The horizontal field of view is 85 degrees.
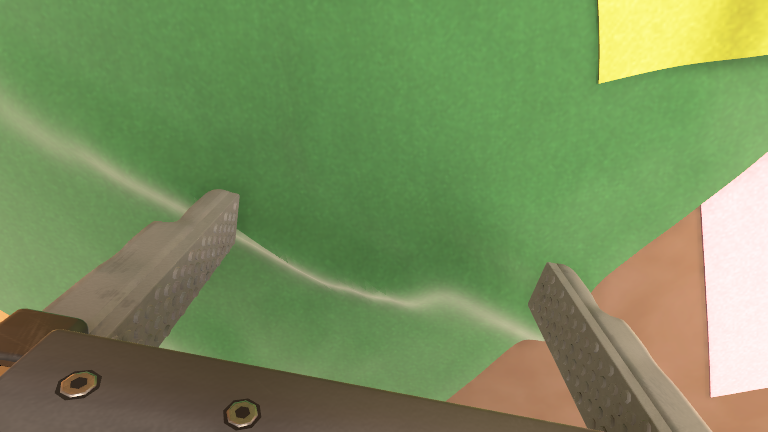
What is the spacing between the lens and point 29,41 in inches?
6.77

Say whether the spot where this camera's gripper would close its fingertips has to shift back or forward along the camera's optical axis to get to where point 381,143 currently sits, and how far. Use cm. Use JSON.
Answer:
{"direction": "forward", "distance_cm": 3.4}

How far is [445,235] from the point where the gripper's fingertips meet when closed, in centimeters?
5.0

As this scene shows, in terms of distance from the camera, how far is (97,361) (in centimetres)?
5.7

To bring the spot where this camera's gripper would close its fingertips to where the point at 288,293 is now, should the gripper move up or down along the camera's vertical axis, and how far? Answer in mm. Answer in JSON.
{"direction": "down", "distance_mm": 28}

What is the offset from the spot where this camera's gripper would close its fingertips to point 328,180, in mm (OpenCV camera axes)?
(-28, -29, 40)

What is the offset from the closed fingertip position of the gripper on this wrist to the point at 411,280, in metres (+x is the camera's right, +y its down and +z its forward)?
(0.010, 0.018, 0.046)

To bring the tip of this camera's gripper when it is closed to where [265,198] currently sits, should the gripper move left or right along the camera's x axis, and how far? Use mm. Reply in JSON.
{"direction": "left", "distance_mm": 58}

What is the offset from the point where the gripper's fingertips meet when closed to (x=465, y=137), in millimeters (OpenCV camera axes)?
(33, -48, 32)

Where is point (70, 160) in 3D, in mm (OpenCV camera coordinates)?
(-143, -25, 191)

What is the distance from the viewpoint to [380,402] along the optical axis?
0.062 metres

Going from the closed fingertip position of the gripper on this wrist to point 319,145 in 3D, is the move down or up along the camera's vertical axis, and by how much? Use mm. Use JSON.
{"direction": "up", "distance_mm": 44}

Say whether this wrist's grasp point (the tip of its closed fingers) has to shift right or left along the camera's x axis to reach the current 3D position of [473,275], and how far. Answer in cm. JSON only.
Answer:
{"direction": "right", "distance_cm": 3.9}

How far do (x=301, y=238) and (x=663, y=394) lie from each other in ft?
0.479

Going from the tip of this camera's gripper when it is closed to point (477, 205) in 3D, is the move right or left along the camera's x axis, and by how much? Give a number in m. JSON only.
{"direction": "right", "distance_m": 0.041}

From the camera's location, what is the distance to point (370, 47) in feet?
0.557

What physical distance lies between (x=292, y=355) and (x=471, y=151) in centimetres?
14.7

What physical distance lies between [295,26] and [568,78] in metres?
0.113

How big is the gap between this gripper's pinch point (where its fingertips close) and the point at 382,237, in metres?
0.045

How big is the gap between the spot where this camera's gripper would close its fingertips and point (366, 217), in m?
0.047
